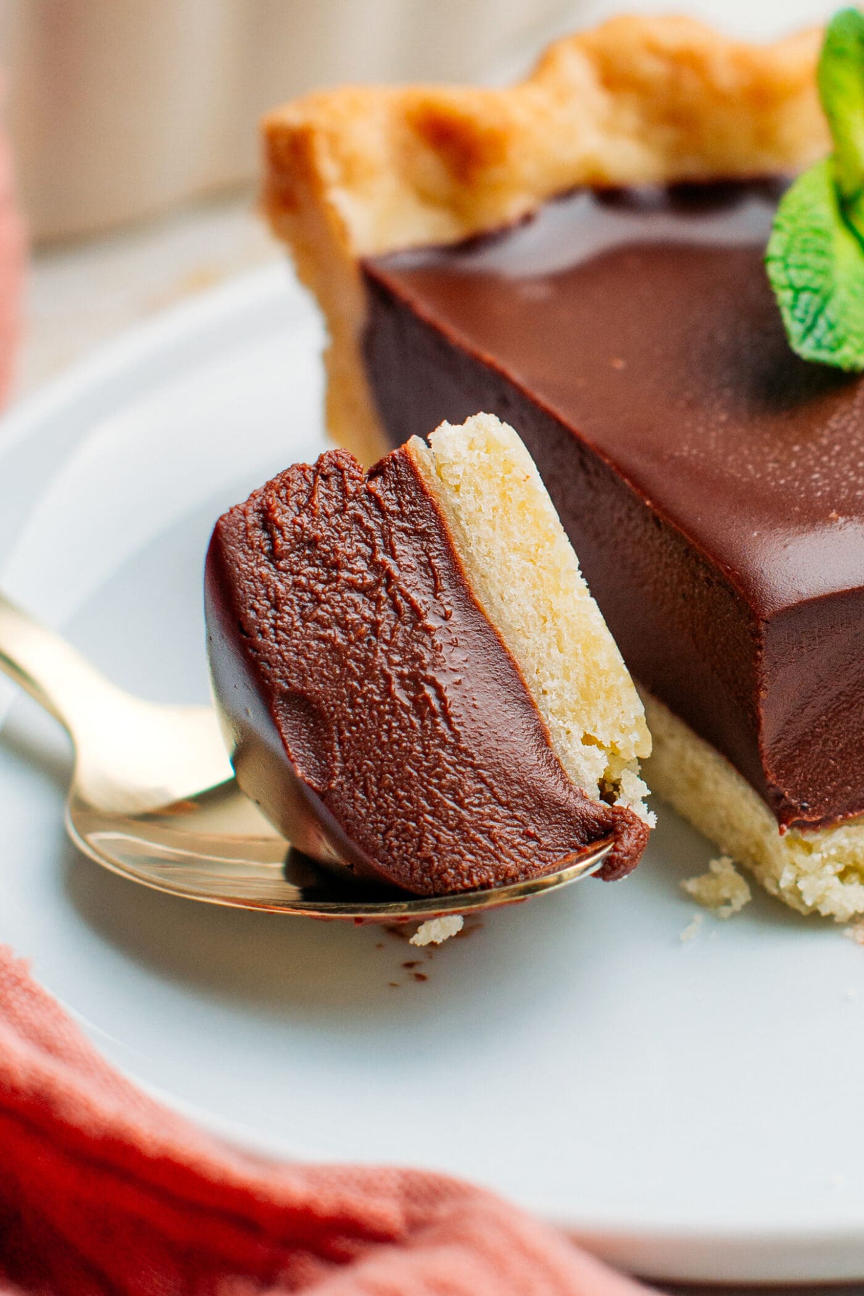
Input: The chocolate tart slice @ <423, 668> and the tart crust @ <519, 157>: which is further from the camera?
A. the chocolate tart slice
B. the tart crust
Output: B
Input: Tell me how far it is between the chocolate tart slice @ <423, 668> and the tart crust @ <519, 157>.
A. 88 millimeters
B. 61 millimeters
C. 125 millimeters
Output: A
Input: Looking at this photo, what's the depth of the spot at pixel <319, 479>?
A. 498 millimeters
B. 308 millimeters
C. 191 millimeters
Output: C
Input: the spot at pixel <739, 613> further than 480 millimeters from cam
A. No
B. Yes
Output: A
